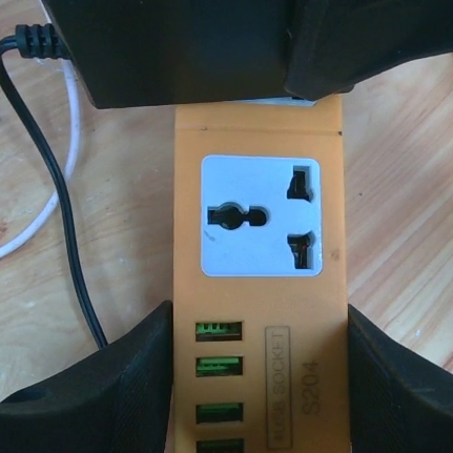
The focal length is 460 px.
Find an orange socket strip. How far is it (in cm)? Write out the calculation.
Location: (261, 398)
Edge pixels: (174, 301), (347, 299)
Apparent size = √((347 − 174)² + (301 − 299)²) = 173 px
Actual size ≈ 4.8 cm
Distance from the camera = focal length × actual size ÷ apparent size = 460 × 4.8 ÷ 173 = 12.8 cm
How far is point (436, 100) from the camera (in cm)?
20.6
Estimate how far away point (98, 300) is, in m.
0.15
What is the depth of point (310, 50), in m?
0.10
